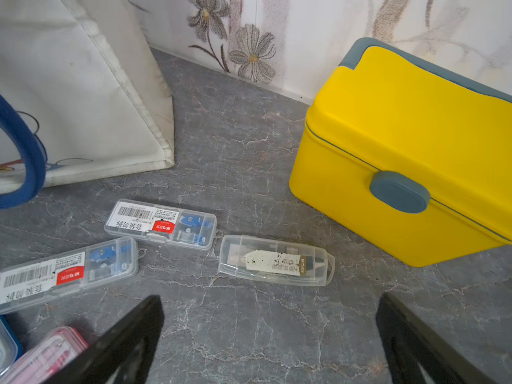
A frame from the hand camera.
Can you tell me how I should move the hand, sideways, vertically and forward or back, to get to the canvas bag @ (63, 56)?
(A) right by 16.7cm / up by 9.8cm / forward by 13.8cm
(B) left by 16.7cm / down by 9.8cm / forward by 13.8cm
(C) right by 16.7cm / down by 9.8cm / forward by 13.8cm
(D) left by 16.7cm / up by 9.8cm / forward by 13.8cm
D
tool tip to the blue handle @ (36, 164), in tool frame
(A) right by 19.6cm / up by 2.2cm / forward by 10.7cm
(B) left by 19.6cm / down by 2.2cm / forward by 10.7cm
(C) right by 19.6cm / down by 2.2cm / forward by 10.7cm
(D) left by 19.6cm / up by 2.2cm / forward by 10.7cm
D
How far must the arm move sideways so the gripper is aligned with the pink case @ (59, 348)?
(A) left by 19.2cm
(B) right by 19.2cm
A
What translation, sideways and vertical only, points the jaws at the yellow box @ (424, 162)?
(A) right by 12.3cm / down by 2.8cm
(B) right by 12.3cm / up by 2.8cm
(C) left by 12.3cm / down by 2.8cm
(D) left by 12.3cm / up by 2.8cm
B
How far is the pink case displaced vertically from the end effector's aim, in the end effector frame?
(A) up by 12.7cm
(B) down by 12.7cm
B
